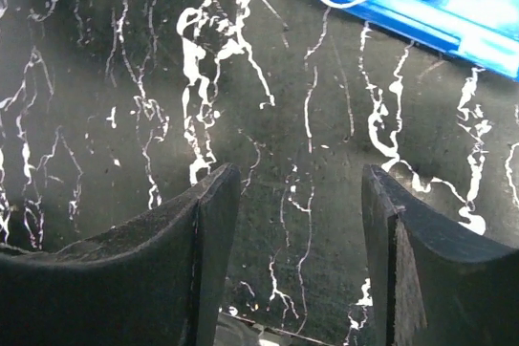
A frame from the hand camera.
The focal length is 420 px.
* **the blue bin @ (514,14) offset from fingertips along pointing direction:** 10 cm
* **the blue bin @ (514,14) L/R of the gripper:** Right
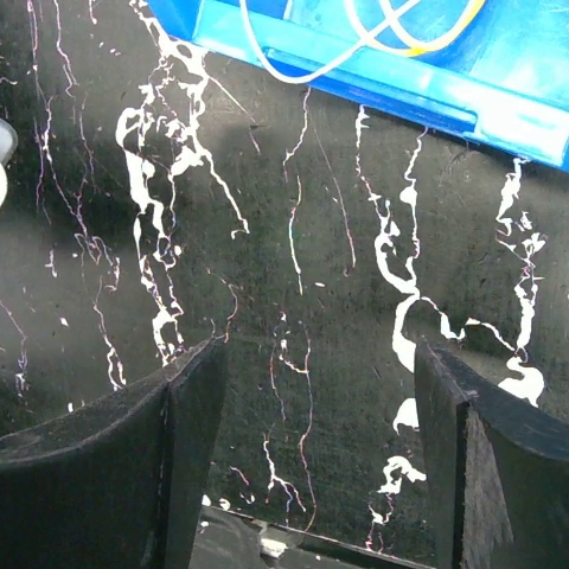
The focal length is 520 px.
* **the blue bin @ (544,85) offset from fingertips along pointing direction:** 9 cm
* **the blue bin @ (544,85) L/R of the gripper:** Right
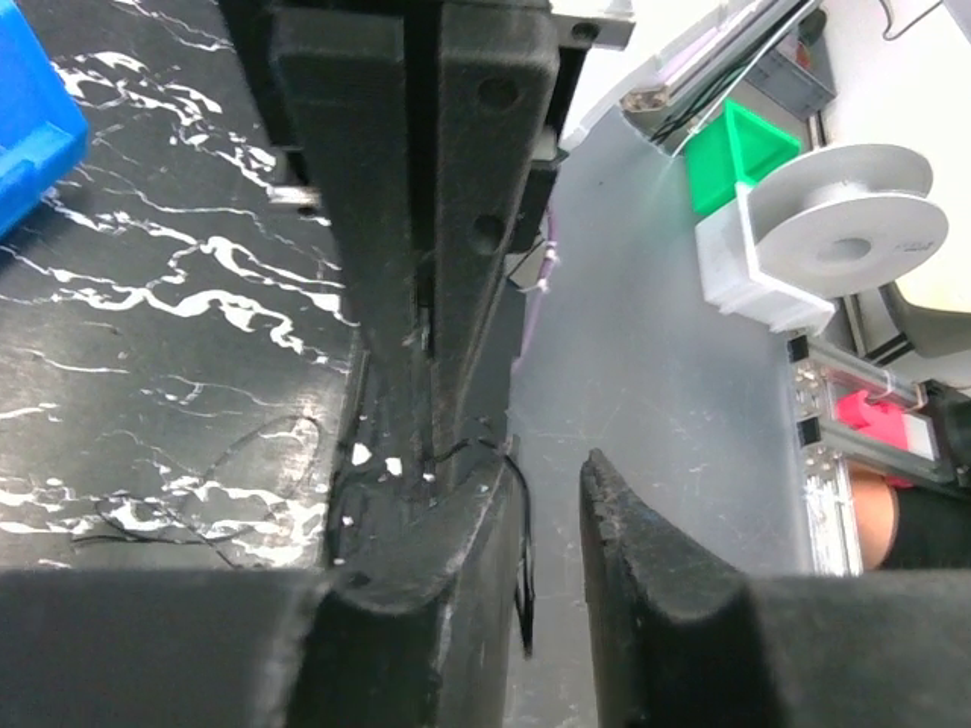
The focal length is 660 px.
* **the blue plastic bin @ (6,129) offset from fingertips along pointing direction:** 26 cm
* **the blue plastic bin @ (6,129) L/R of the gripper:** Left
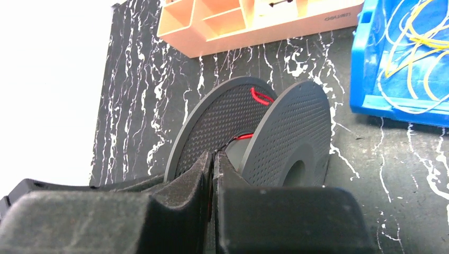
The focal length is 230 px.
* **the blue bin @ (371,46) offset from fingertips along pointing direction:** 12 cm
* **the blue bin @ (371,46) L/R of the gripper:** Right
